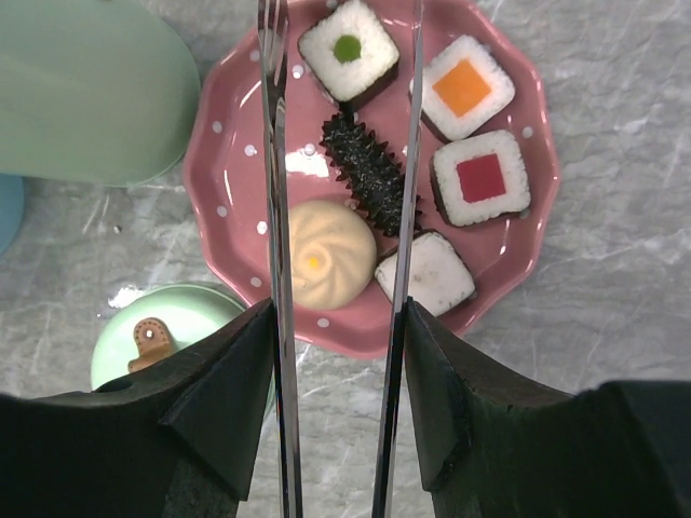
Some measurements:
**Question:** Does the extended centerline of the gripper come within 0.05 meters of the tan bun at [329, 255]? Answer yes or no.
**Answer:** Yes

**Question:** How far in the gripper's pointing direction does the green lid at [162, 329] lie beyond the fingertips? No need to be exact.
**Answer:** 0.04 meters

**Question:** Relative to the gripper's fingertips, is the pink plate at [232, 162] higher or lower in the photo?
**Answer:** Higher

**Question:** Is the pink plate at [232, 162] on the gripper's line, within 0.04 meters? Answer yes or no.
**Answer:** No

